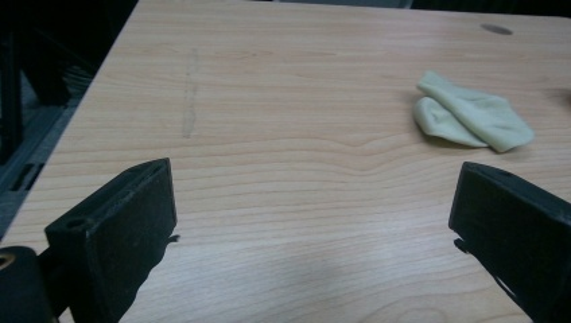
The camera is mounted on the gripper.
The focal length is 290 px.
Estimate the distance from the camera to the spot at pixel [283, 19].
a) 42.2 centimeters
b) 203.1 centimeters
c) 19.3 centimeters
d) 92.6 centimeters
a) 42.2 centimeters
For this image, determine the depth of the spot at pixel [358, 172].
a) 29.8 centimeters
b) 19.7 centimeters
b) 19.7 centimeters
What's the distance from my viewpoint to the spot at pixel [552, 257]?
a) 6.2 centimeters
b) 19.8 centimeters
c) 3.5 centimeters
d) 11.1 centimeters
a) 6.2 centimeters
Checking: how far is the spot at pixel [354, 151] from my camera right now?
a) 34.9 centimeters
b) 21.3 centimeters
b) 21.3 centimeters
